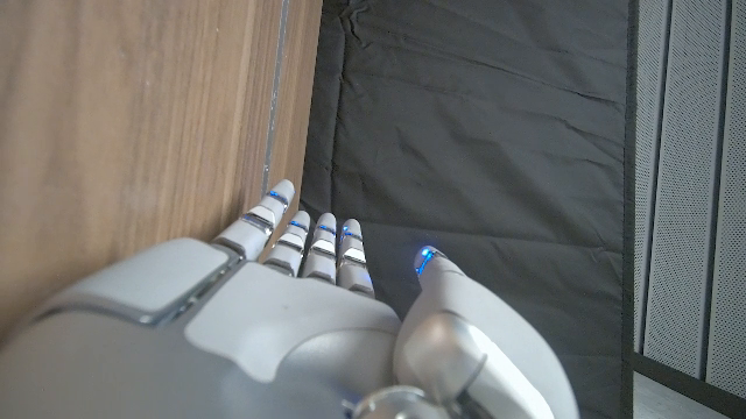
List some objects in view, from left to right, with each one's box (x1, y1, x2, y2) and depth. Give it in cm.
1. brown wooden panel: [0, 0, 282, 334], 8.1 cm
2. brown wooden panel: [268, 0, 323, 226], 33.7 cm
3. black fabric sheet: [301, 0, 628, 418], 59.2 cm
4. grey perforated metal panel: [634, 0, 669, 351], 116.0 cm

